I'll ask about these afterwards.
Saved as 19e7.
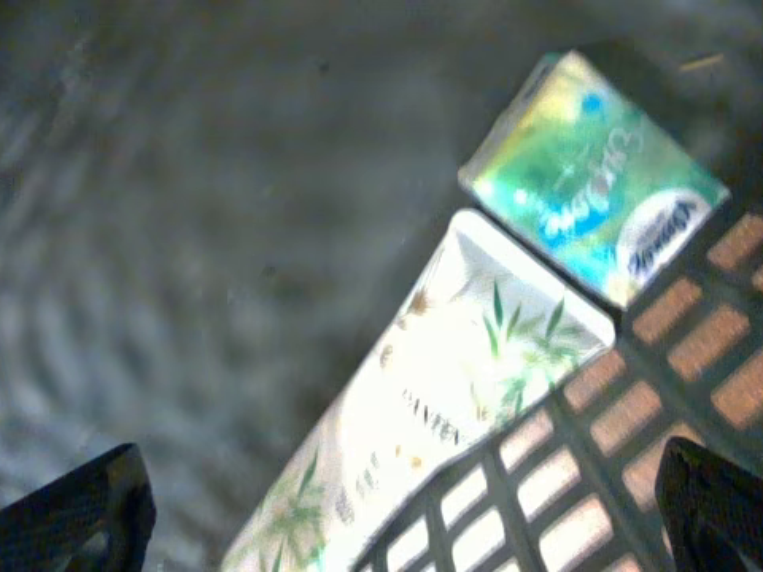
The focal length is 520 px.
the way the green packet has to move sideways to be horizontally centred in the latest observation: left.
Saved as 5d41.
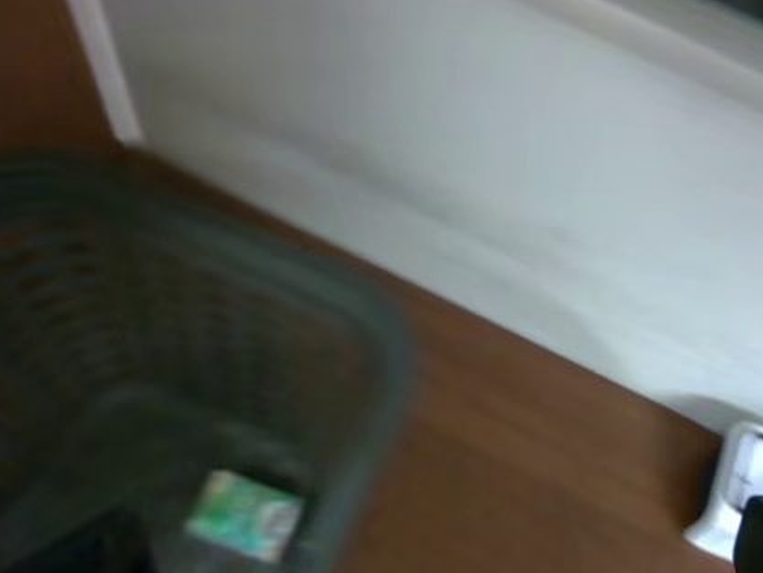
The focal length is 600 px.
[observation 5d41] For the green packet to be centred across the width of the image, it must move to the right.
